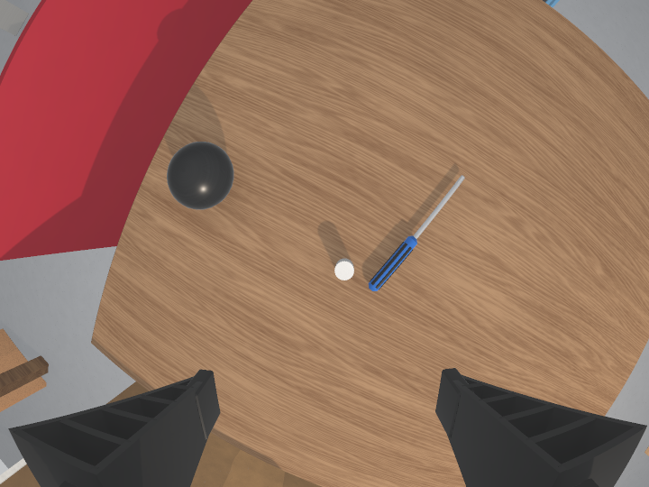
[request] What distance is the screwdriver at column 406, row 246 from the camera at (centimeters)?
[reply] About 29.1 cm.
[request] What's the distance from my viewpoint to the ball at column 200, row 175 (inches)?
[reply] About 9.8 in.
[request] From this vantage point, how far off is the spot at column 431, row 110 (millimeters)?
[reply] About 291 mm.
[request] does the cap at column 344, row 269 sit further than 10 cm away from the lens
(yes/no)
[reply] Yes.
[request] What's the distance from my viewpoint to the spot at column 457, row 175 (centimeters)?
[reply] About 29.4 cm.
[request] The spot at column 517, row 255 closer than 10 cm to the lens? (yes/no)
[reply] No.
